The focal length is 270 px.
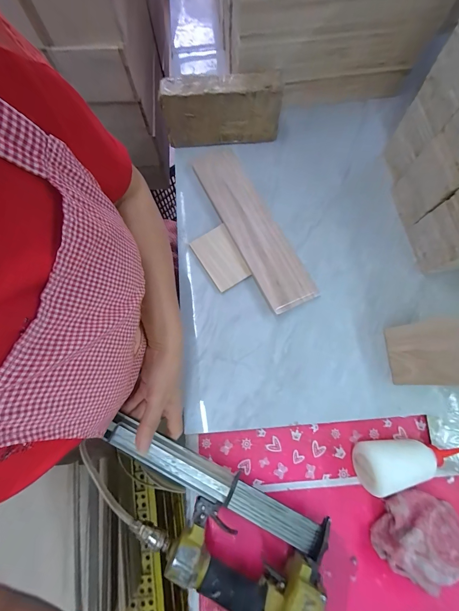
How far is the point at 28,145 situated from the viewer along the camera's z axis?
183mm

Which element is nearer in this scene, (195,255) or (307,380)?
(307,380)

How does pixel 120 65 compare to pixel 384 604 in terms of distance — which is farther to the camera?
pixel 120 65

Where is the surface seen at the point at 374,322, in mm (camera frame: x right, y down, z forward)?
(243, 29, 447)

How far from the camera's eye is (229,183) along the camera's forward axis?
0.50 meters

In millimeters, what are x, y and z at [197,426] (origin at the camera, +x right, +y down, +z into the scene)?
(-49, 182, 402)

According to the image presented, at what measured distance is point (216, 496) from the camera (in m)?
0.35

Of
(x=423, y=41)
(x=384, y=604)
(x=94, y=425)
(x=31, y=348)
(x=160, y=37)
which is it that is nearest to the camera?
(x=31, y=348)

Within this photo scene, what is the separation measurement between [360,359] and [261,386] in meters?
0.17

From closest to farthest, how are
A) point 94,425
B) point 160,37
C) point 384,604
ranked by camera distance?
point 94,425 → point 384,604 → point 160,37

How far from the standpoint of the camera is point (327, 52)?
47.0 cm

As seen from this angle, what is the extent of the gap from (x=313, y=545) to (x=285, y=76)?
73.9 centimetres

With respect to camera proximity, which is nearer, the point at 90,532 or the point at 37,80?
the point at 37,80

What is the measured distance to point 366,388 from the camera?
418 millimetres

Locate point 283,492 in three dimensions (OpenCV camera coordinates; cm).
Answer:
(7.8, 27.3, 38.9)

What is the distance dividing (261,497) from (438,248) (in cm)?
45.6

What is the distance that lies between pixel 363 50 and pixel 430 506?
0.73 meters

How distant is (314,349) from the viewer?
1.422ft

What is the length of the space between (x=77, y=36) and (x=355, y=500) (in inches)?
32.02

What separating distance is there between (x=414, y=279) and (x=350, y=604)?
0.49m

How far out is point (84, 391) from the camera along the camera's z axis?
9.19 inches

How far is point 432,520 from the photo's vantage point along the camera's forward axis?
36.1 centimetres

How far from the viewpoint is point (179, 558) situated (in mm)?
323
